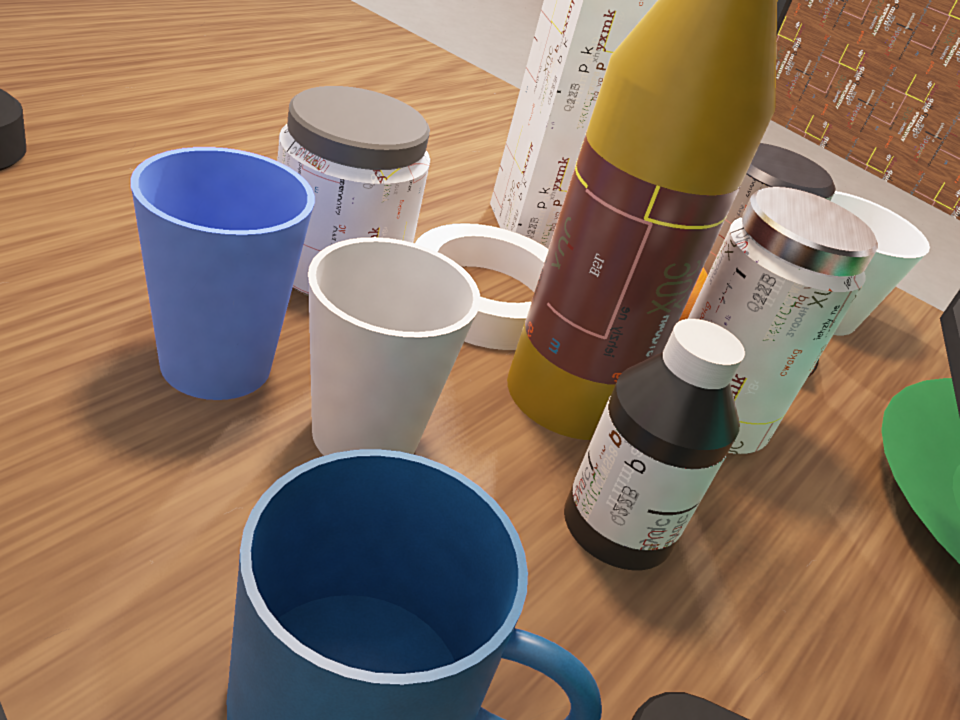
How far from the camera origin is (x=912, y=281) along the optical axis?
2897mm

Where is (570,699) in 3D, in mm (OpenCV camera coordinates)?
(28, 105, 261)

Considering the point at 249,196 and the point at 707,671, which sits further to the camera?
the point at 249,196

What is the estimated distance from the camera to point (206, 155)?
1.305 feet

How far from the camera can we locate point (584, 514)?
38.7cm

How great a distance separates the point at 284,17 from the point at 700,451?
724 mm

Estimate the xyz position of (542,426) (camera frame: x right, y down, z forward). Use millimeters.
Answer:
(34, 36, 455)

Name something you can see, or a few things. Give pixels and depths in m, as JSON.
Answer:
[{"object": "cup", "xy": [219, 271], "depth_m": 0.358}, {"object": "bottle", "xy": [657, 448], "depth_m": 0.346}]

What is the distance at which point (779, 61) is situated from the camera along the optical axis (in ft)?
12.703

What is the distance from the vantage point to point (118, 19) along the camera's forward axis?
0.768m

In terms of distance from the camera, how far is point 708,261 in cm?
52.8

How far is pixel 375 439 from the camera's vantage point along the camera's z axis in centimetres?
38.1

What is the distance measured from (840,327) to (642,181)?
0.310 metres

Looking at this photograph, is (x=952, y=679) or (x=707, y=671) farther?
(x=952, y=679)

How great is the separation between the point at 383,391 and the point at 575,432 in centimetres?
13.3

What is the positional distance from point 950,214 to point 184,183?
12.439ft

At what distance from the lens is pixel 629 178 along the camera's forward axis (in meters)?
0.368

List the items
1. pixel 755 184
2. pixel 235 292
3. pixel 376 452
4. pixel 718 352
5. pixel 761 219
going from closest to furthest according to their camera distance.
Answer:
1. pixel 376 452
2. pixel 718 352
3. pixel 235 292
4. pixel 761 219
5. pixel 755 184
